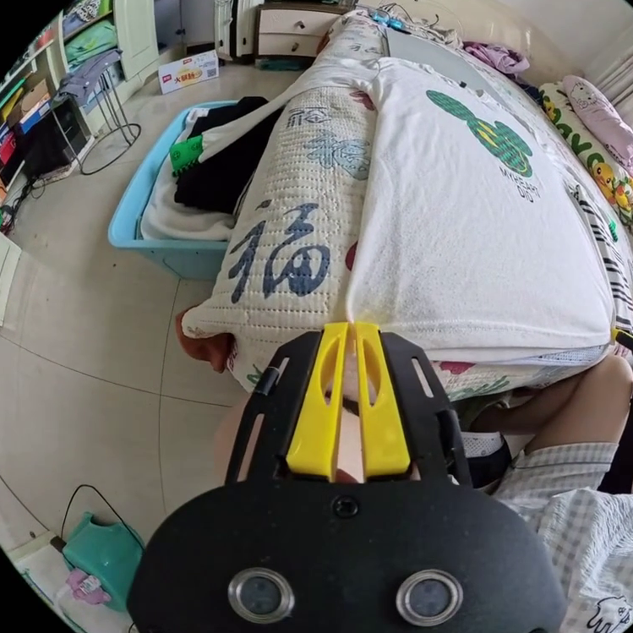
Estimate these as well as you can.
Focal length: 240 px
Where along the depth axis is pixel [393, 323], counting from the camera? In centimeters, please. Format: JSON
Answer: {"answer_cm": 18.1}
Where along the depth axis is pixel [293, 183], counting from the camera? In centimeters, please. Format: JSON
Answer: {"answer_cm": 23.1}
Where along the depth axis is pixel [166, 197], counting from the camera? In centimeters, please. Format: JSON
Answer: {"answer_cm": 49.8}
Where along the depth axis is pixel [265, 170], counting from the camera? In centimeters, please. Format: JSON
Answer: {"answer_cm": 25.8}
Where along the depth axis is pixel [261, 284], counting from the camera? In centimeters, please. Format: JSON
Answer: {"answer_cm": 20.2}
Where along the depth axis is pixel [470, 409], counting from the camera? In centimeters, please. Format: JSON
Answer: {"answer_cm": 61.3}
